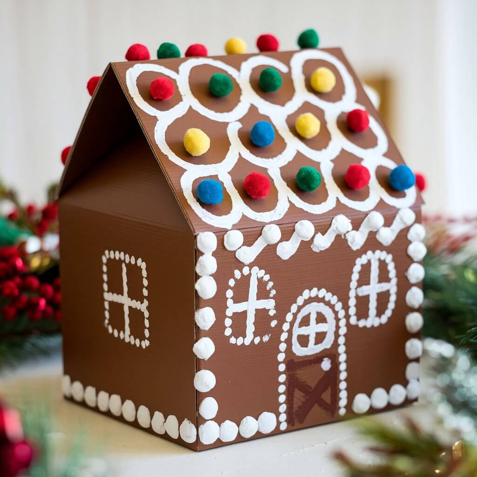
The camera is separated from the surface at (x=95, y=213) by 0.593 m.
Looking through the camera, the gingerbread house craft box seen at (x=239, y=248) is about 0.549 m away.
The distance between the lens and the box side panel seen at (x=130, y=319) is 0.583 m.
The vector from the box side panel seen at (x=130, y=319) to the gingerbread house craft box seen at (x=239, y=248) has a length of 0.075 m.
